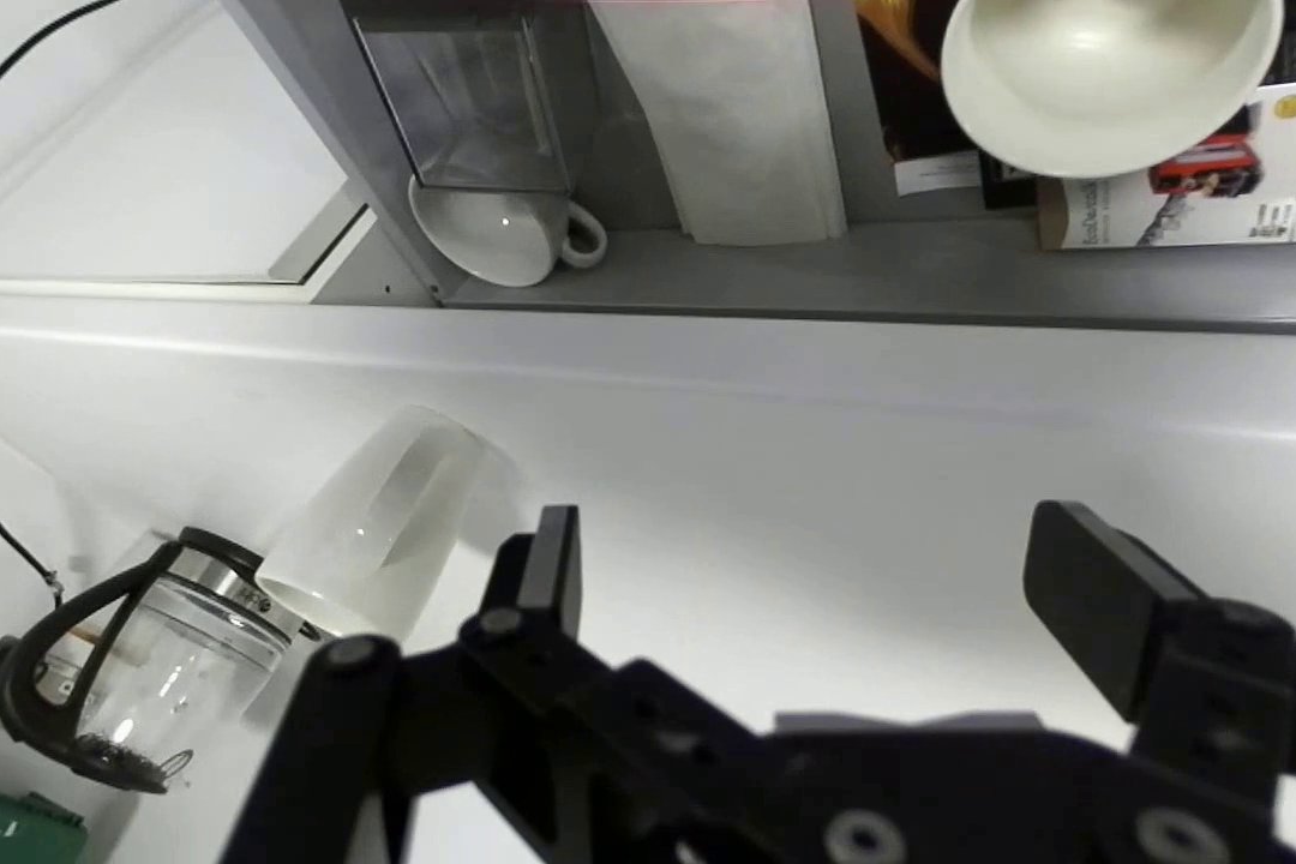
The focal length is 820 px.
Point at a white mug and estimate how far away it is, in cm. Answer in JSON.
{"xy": [503, 235], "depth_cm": 52.9}
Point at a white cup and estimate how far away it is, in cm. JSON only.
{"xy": [1096, 85], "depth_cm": 28.5}
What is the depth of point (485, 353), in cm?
35.2
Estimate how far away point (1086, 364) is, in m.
0.241
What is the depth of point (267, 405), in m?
0.476
